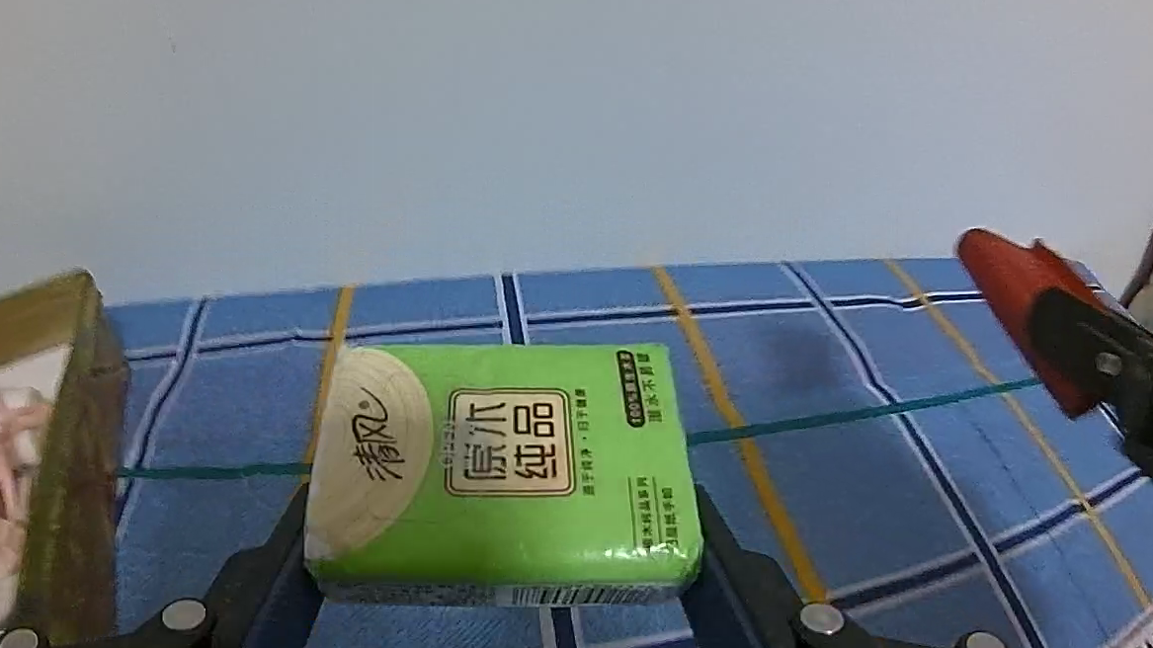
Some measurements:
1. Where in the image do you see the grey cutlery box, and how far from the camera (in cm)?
I can't spot any grey cutlery box.
2. Before I do anything, I need to know how wide the green tissue pack seen at (503, 467) is.
Something like 6.0 cm.
3. Depth estimate for the blue checked cloth seen at (888, 477), please.
Roughly 17.6 cm.
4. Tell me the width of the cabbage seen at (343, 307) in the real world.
I don't see a cabbage.
